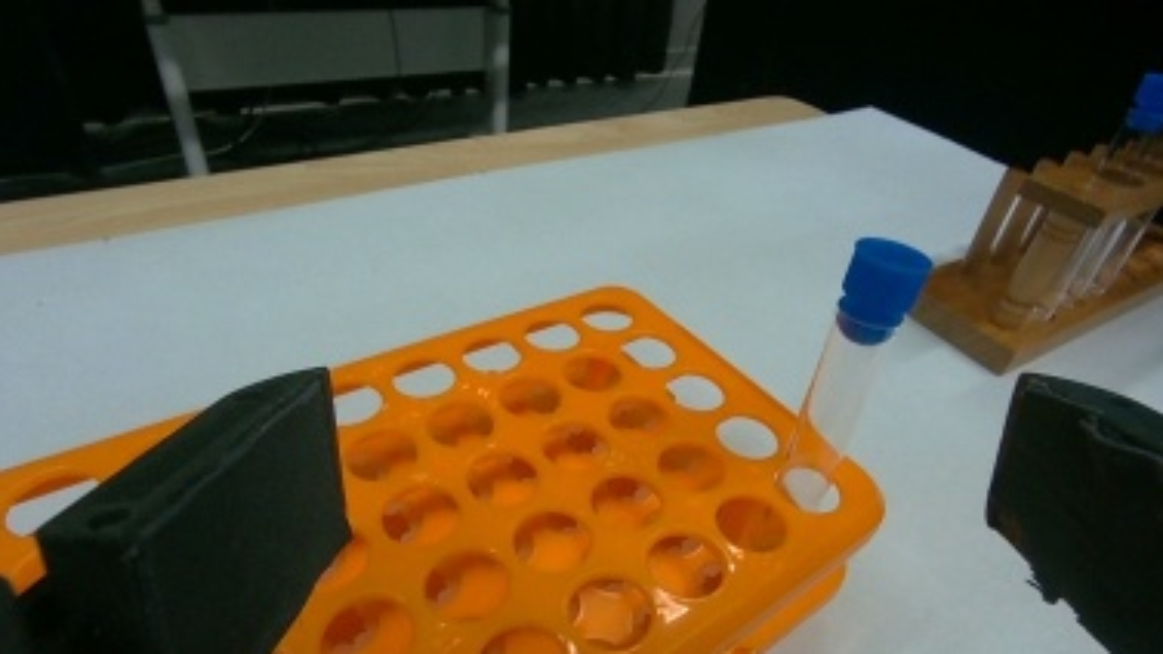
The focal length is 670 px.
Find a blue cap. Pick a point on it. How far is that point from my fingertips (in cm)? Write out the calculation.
Where the fingertips would meet: at (659, 415), depth ≈ 11.4 cm
Blue cap: at (889, 269), depth ≈ 13.7 cm
Ahead = object depth − fingertip depth = 13.7 − 11.4 = 2.3 cm
Right of the fingertips ≈ 5.0 cm
Down from the fingertips ≈ -2.8 cm
Total distance = √(ahead² + right² + down²) = √(2.3² + 5.0² + (-2.8)²) = 6.2 cm
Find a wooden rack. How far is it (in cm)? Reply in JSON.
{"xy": [1034, 288], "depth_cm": 30.6}
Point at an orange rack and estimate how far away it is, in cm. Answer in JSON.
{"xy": [575, 569], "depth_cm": 15.3}
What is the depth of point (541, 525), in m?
0.17
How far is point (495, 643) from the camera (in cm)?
13.9
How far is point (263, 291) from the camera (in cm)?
29.8
